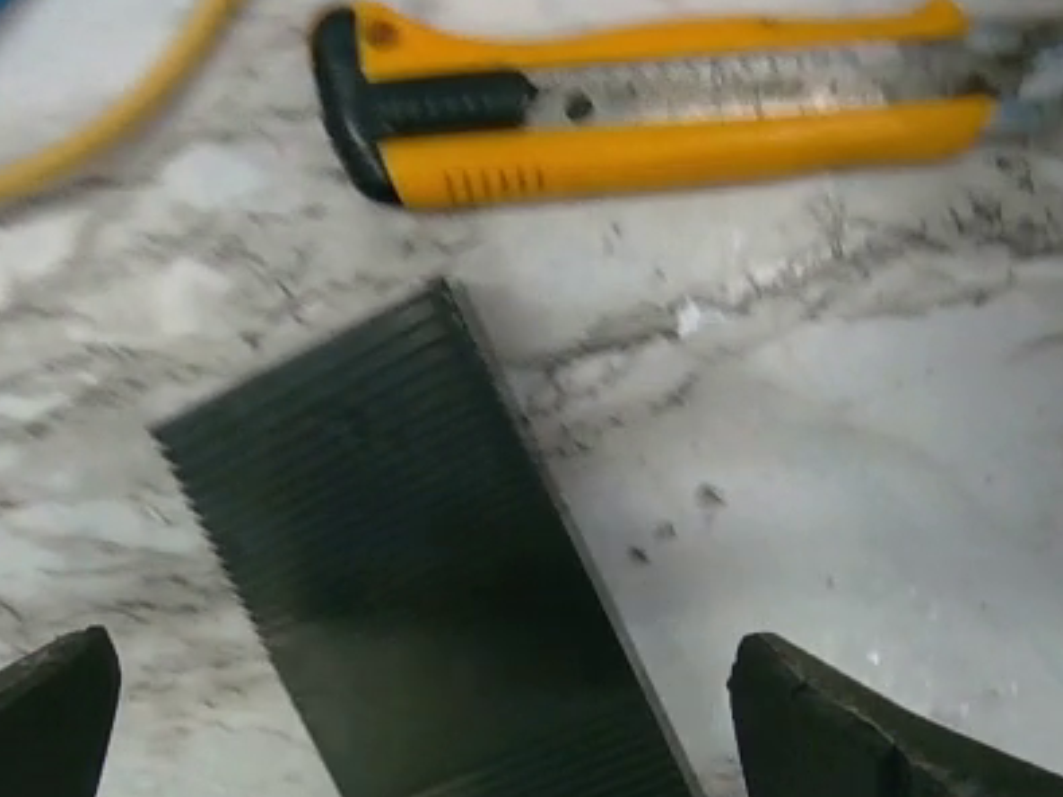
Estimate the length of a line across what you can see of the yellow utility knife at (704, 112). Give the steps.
Actual size ≈ 3.0 cm
Edges: (703, 19), (705, 183)
Size in pixels = √((705 - 703)² + (183 - 19)²) = 164 px
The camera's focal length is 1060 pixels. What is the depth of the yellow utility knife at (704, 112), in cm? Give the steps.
Distance from the camera = focal length × actual size / size in pixels = 1060 × 3.0 / 164 = 19.4 cm
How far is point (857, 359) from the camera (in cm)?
21.5
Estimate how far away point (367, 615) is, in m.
0.21
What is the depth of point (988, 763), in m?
0.09
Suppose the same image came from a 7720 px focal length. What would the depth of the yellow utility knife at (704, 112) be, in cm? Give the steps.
Distance from the camera = focal length × actual size / size in pixels = 7720 × 3.0 / 164 = 141.2 cm
